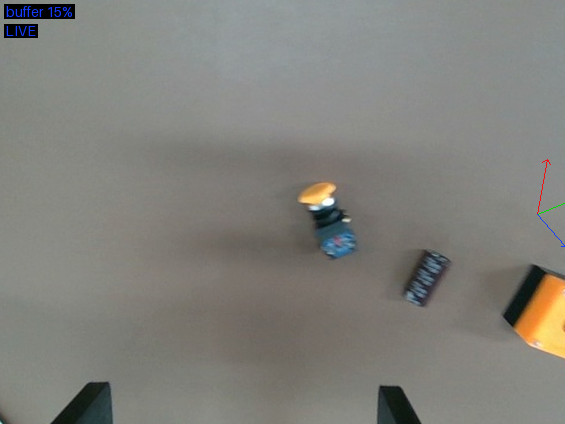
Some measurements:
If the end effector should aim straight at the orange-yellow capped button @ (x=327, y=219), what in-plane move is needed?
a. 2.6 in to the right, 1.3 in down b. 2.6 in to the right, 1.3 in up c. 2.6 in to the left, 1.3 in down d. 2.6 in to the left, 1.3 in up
b. 2.6 in to the right, 1.3 in up
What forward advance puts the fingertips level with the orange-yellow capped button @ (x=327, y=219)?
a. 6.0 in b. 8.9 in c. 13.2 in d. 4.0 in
c. 13.2 in
